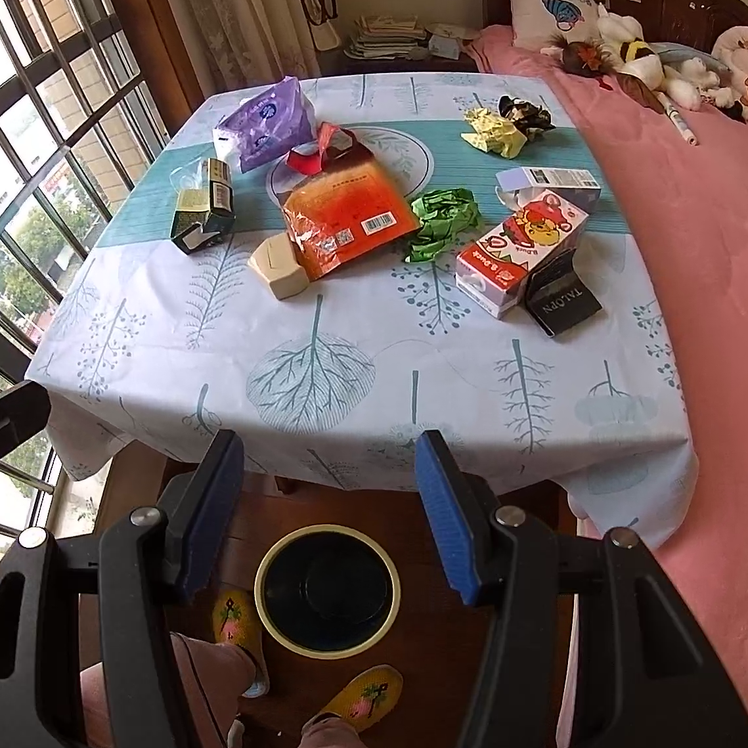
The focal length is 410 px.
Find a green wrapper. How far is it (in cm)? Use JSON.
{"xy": [442, 219], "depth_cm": 33.8}
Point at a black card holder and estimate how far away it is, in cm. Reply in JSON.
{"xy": [565, 305], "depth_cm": 29.8}
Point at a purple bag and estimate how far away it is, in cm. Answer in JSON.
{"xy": [262, 123], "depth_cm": 46.2}
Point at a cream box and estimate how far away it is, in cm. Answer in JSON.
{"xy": [278, 264], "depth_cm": 35.3}
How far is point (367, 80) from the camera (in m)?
0.630
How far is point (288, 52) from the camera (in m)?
1.050
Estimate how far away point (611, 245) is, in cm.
33.3
